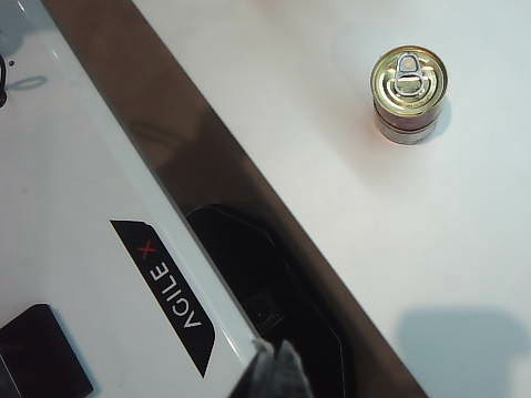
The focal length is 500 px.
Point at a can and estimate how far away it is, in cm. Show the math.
Location: (409, 77)
Edges: (373, 94), (445, 94)
Apparent size = 445 - 373 = 72 px
True size ≈ 5.0 cm
Depth = focal length · true size / apparent size = 500 · 5.0 / 72 = 34.7 cm
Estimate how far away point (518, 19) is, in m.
0.44
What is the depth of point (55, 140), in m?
0.46
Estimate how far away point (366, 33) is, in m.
0.45
